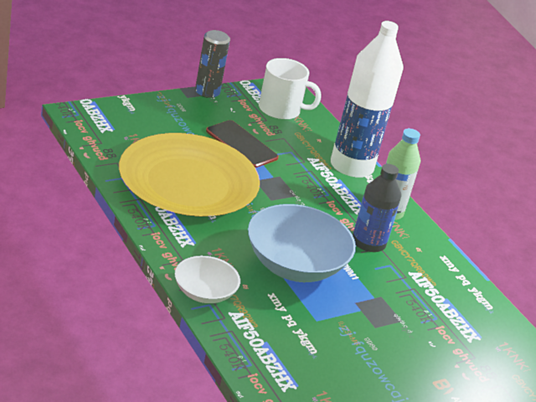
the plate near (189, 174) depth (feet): 7.4
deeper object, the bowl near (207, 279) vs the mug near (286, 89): mug
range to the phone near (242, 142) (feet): 7.8
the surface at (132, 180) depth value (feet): 7.2
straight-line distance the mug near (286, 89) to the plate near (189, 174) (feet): 1.0
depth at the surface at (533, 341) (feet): 6.7
